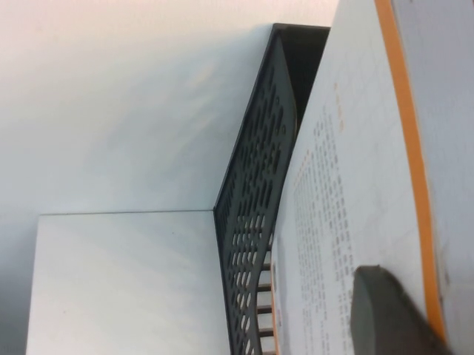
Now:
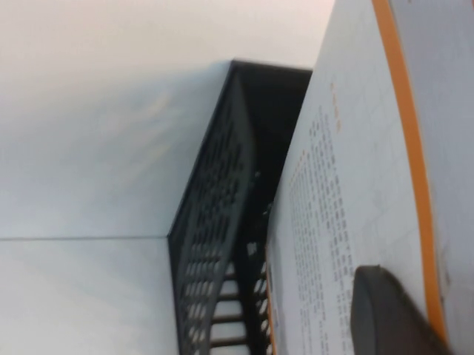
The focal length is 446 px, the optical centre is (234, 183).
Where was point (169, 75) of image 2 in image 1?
[211, 43]
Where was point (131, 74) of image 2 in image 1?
[175, 43]
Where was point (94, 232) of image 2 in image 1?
[145, 205]
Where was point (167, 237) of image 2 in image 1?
[213, 209]
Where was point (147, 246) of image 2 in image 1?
[195, 219]
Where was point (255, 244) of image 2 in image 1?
hidden
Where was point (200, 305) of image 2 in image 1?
[245, 272]
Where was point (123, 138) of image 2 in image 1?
[169, 109]
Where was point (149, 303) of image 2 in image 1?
[198, 274]
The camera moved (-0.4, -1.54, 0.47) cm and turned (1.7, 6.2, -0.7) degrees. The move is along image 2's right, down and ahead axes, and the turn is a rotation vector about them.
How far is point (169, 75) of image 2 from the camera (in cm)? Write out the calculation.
In image 1: (211, 43)
Lens distortion: small
With the camera's turn undone = (211, 43) rotated by (-1.7, -6.2, 0.7) degrees = (164, 55)
Parallax in y = 55 - 75 = -20 px
Pixels from centre = 55 - 183 = -128 px
Depth = (focal length · move down - pixels from centre · move ahead) / parallax = (446 · (-1.54) - (-128) · 0.47) / (-20) = (-686.84 - (-60.16)) / (-20) = -626.68 / (-20) = 31.3 cm
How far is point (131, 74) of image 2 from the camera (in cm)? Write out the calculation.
In image 1: (175, 43)
Lens distortion: small
With the camera's turn undone = (175, 43) rotated by (-1.7, -6.2, 0.7) degrees = (127, 54)
Parallax in y = 54 - 74 = -20 px
Pixels from centre = 54 - 183 = -129 px
Depth = (focal length · move down - pixels from centre · move ahead) / parallax = (446 · (-1.54) - (-129) · 0.47) / (-20) = (-686.84 - (-60.63)) / (-20) = -626.21 / (-20) = 31.3 cm
